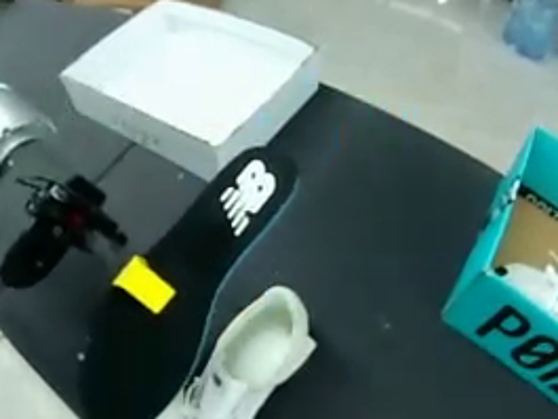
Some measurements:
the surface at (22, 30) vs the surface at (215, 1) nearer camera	The surface at (22, 30).
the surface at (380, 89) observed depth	196 cm.
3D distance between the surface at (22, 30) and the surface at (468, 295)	125 cm.
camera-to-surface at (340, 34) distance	219 cm.
